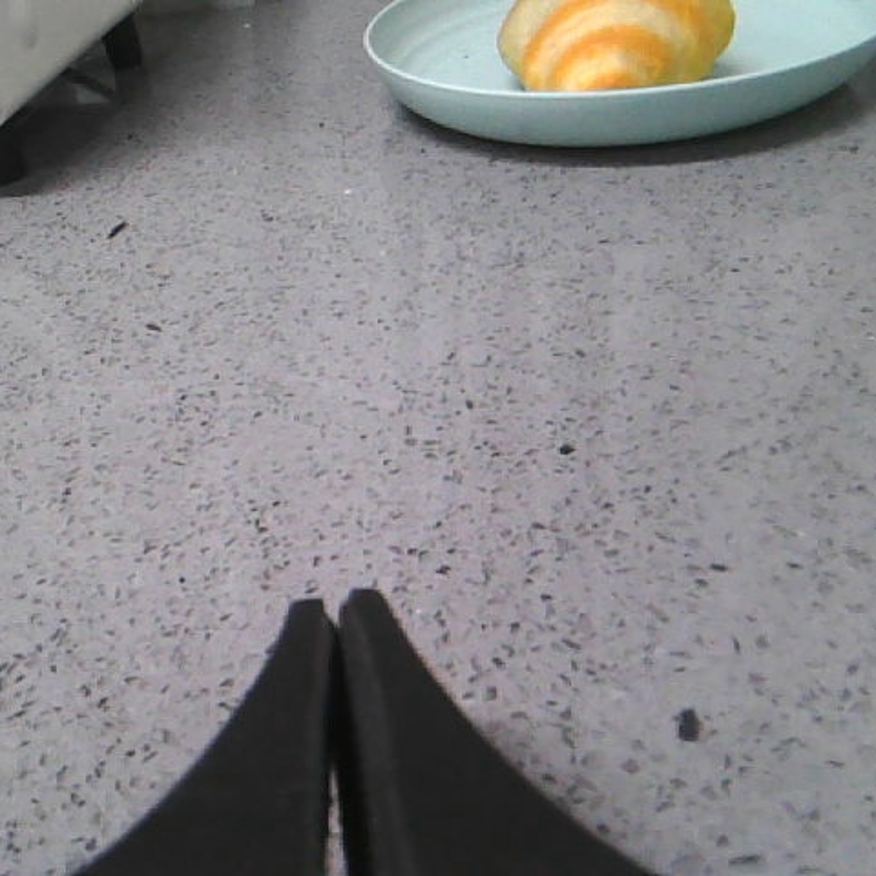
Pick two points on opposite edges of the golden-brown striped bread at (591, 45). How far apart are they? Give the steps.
Actual size ≈ 8.3 cm
Edges: (500, 45), (727, 45)
Size in the image = 727 - 500 = 227 px
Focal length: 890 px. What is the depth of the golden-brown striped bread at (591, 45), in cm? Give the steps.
Distance from the camera = focal length × actual size / size in the image = 890 × 8.3 / 227 = 32.5 cm
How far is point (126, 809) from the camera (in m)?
0.147
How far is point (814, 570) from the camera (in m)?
0.167
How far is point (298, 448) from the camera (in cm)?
21.4
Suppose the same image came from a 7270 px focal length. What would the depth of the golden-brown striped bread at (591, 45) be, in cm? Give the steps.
Distance from the camera = focal length × actual size / size in the image = 7270 × 8.3 / 227 = 265.8 cm
